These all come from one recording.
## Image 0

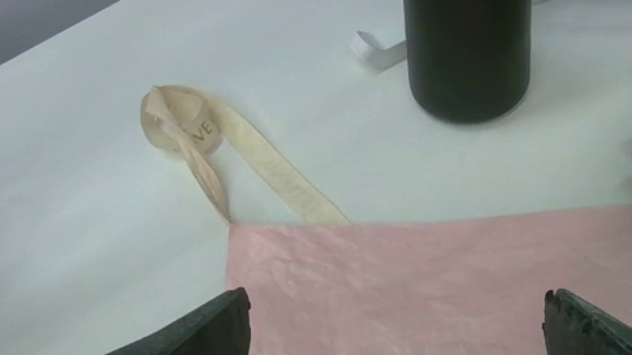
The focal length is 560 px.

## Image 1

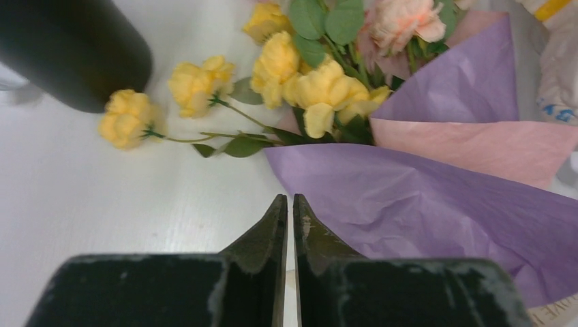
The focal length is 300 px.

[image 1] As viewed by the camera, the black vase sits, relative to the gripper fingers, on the left.
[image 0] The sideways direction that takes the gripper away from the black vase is left.
